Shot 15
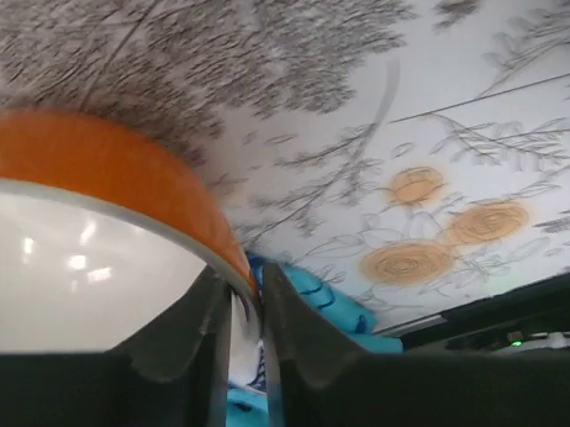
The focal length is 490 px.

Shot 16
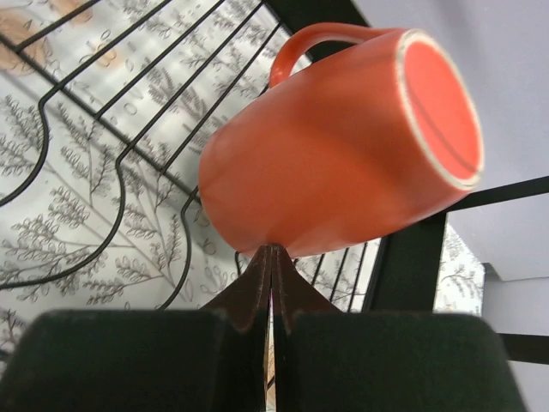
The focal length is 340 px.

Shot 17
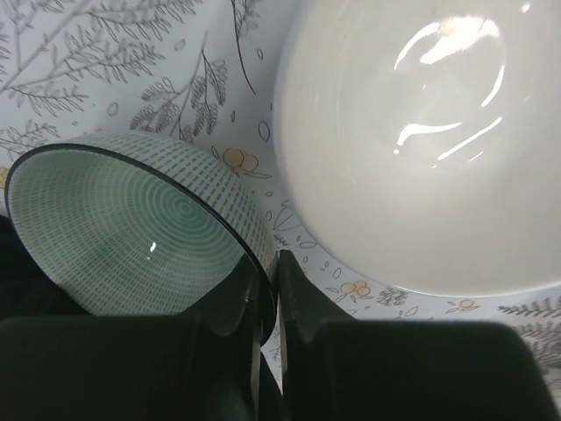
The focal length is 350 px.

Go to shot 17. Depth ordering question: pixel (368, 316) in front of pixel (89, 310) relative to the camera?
No.

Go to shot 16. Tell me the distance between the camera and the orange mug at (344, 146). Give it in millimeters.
106 mm or so.

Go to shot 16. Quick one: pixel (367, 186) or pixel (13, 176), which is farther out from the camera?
Pixel (13, 176) is further.

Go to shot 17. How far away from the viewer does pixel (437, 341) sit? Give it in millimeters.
Depth: 31 mm.

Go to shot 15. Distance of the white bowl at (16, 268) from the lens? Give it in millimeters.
Somewhere near 179 mm.

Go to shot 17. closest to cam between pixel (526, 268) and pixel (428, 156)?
That would be pixel (526, 268).

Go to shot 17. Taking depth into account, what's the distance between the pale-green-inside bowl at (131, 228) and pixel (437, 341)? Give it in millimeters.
I get 155 mm.

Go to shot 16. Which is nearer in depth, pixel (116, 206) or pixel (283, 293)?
That would be pixel (283, 293).

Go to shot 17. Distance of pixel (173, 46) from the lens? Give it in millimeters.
That's 142 mm.

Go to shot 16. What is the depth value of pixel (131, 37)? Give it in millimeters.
The camera is 185 mm from pixel (131, 37).

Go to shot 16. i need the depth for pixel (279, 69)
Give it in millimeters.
About 148 mm.

